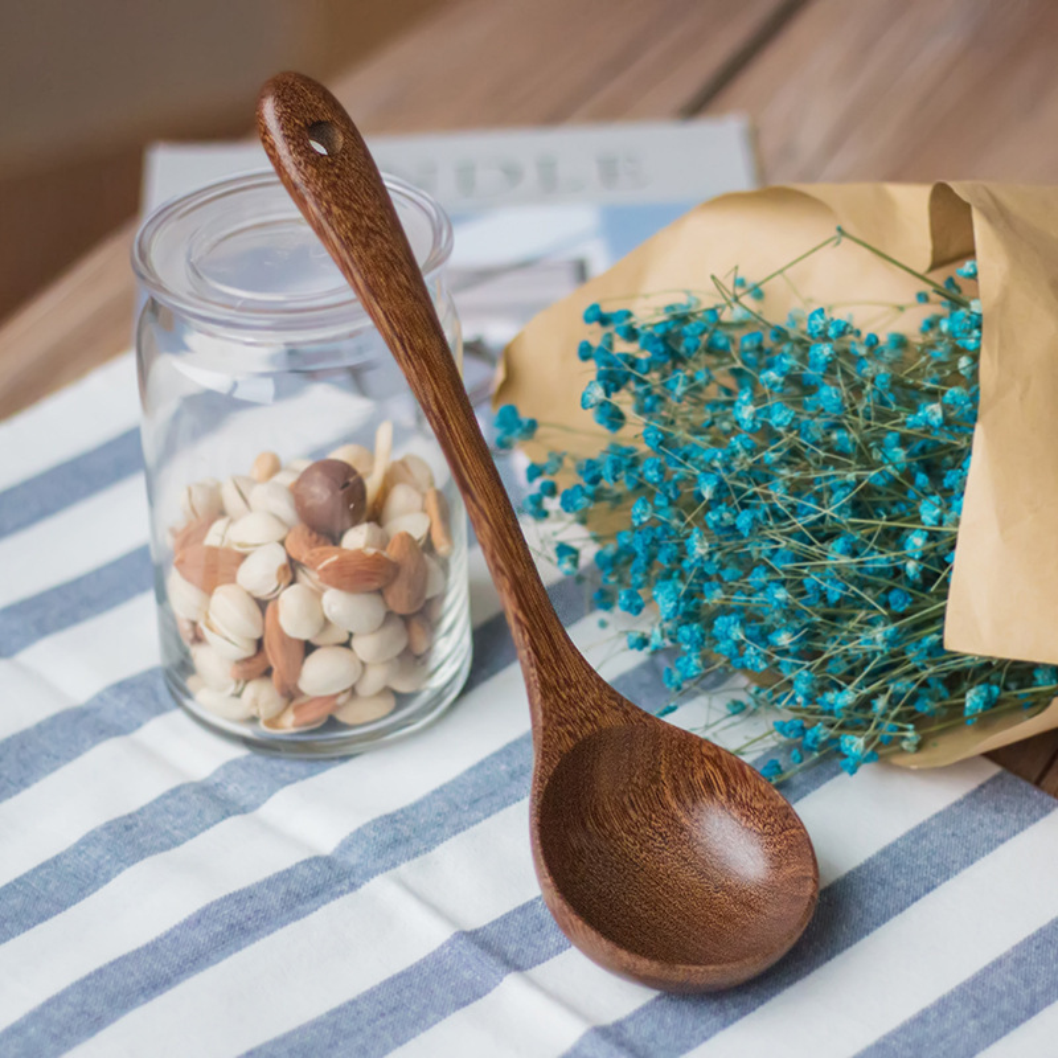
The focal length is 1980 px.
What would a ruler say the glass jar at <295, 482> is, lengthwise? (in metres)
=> The longest side of the glass jar at <295, 482> is approximately 0.160 m.
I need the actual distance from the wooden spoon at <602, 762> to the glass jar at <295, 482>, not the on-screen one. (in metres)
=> Measured in 3D, the distance from the wooden spoon at <602, 762> to the glass jar at <295, 482> is 0.111 m.
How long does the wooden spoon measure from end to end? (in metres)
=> Measured end to end, the wooden spoon is approximately 0.257 m.
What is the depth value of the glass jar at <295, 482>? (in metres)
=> The camera sees the glass jar at <295, 482> at a depth of 0.533 m.
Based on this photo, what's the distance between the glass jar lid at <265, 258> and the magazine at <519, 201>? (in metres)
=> Going straight from the glass jar lid at <265, 258> to the magazine at <519, 201> covers 0.251 m.
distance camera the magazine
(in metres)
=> Measured from the camera, the magazine is 0.786 m away.
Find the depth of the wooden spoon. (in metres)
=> The camera is separated from the wooden spoon by 0.514 m.
